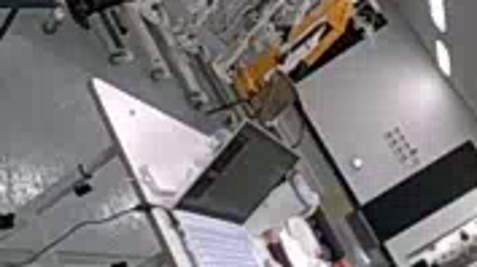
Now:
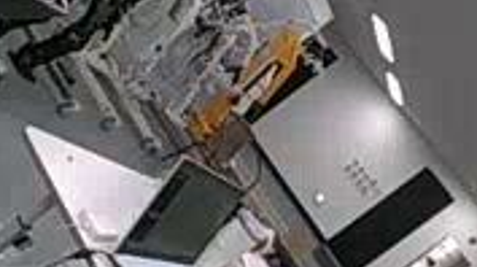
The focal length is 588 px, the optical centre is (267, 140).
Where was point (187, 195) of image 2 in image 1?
[244, 157]
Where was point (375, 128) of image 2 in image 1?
[420, 96]
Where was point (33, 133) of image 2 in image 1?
[99, 85]
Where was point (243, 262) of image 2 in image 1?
[288, 225]
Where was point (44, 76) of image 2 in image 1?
[98, 24]
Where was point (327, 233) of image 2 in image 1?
[362, 198]
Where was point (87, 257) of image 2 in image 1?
[147, 211]
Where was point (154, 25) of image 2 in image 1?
out of view
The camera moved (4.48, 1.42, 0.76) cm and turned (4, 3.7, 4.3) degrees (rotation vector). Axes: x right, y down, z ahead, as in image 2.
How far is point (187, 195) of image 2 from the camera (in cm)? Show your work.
Same point in image 1: (244, 157)
Lens distortion: small
With the camera's turn undone = (244, 157) rotated by (-4, -3.7, -4.3) degrees = (209, 202)
Disparity in x = 209 - 187 = 22 px
Pixels from centre = 209 - 267 = -58 px
Depth = (focal length * move right - pixels from centre * move ahead) / disparity = (588 * 4.48 - (-58) * 0.76) / 22 = (2634.24 - (-44.08)) / 22 = 2678.32 / 22 = 121.7 cm
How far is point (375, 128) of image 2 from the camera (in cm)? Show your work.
Same point in image 1: (420, 96)
Lens distortion: small
With the camera's turn undone = (420, 96) rotated by (-4, -3.7, -4.3) degrees = (378, 128)
Disparity in x = 378 - 375 = 3 px, too small to triangulate
Estimated depth ≈ 923.3 cm
